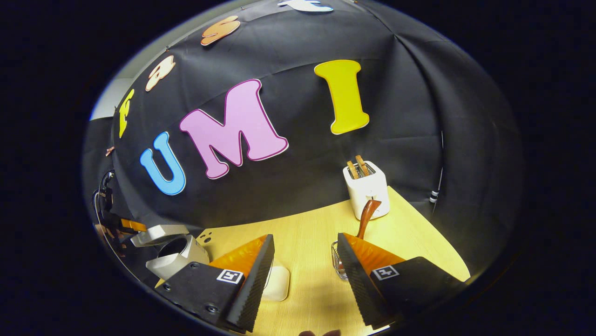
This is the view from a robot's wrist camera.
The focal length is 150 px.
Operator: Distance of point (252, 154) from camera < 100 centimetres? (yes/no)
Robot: Yes.
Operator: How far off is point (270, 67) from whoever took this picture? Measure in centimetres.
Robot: 36.8 centimetres.
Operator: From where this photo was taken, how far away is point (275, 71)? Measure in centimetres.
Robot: 37.6 centimetres.
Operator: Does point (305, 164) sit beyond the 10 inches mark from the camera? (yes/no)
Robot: Yes.
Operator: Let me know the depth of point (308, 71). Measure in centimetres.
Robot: 38.0 centimetres.
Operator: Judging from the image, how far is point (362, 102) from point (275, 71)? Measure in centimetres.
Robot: 32.1 centimetres.
